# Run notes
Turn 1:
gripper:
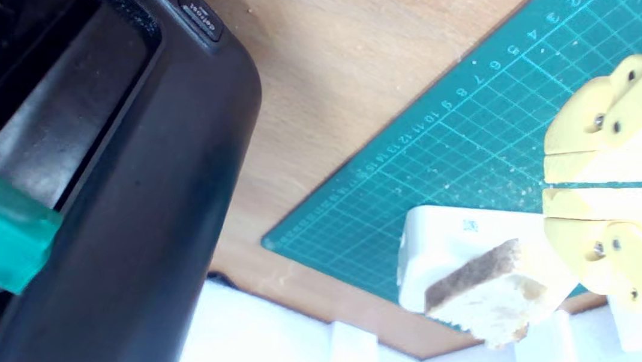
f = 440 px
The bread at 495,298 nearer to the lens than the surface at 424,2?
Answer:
Nope
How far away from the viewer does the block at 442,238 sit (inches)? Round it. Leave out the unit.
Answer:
16
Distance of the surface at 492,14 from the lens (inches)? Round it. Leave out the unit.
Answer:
11
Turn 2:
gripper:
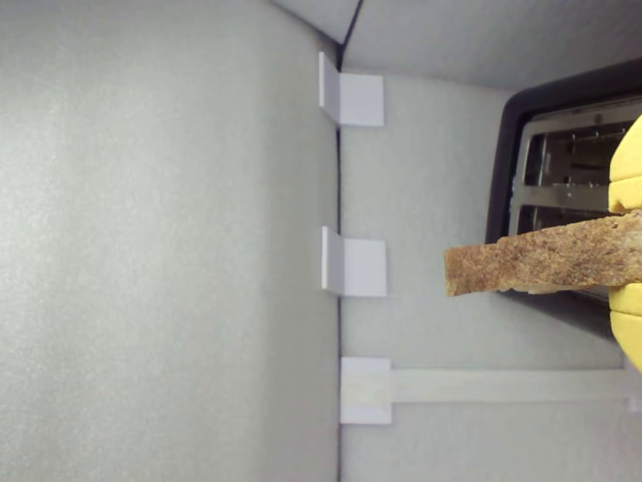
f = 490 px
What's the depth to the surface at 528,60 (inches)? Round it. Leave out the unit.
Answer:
25
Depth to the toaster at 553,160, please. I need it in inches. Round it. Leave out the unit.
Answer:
20
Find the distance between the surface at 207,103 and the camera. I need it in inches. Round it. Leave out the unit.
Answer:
18
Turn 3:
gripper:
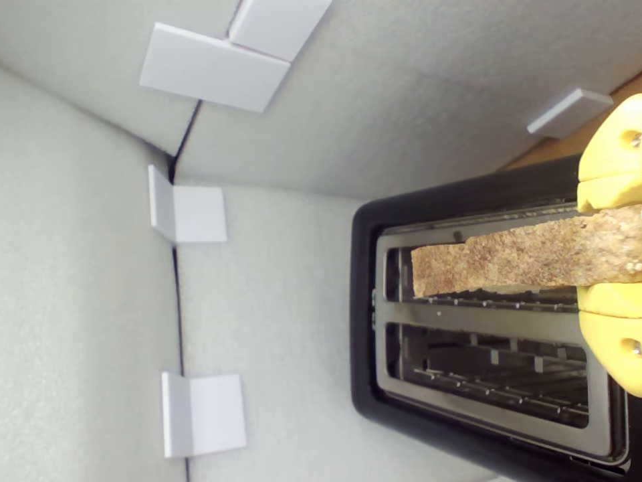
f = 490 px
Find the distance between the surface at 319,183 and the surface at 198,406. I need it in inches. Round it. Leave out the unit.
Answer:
12
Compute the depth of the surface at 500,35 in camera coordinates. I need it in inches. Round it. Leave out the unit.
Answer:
19
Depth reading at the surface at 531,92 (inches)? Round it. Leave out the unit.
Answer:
21
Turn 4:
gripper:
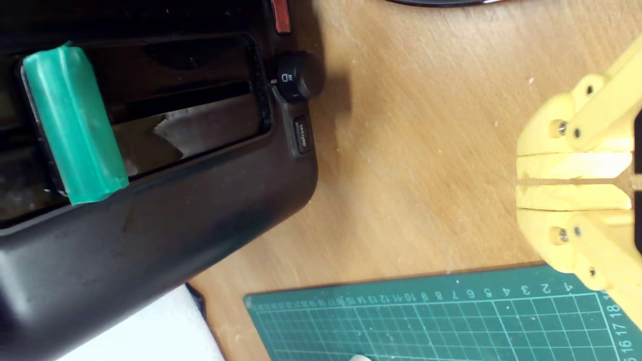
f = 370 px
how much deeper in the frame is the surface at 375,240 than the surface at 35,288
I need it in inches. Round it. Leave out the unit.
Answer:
8
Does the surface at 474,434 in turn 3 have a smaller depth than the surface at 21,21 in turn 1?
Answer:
Nope
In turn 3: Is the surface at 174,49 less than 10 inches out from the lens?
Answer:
Nope
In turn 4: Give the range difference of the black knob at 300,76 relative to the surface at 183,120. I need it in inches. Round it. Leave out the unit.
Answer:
2
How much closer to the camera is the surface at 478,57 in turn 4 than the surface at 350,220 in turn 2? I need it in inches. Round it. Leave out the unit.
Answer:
14
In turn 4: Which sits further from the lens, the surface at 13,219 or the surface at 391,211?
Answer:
surface at 391,211
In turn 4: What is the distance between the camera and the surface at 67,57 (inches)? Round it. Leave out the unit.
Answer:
6
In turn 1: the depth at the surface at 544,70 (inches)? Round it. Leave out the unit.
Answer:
12
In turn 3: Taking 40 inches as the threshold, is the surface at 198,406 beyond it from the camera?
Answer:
Nope
